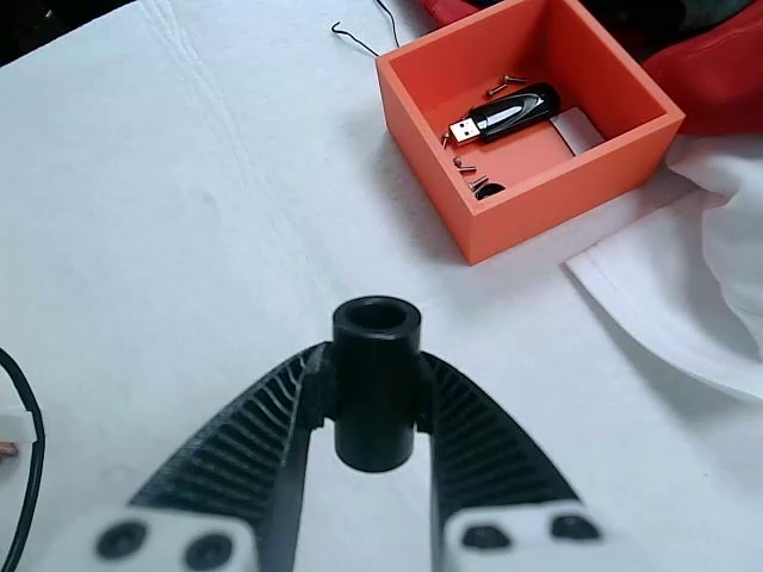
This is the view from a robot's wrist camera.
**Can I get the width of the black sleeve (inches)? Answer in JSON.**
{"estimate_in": 1.0}

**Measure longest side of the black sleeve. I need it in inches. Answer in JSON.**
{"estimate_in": 1.8}

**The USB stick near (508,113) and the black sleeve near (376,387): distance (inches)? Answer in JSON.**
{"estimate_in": 8.0}

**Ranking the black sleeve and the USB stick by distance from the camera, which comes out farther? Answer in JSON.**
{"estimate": "USB stick"}

